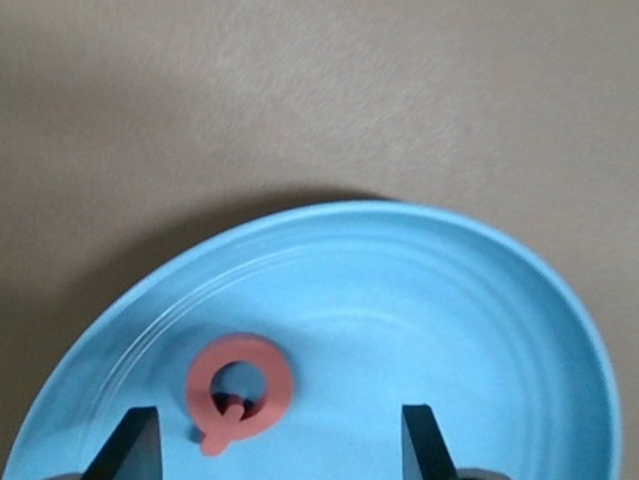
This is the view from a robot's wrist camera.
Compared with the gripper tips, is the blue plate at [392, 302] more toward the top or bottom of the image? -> top
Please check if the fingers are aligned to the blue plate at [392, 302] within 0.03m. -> nope
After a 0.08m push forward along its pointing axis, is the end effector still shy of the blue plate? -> nope
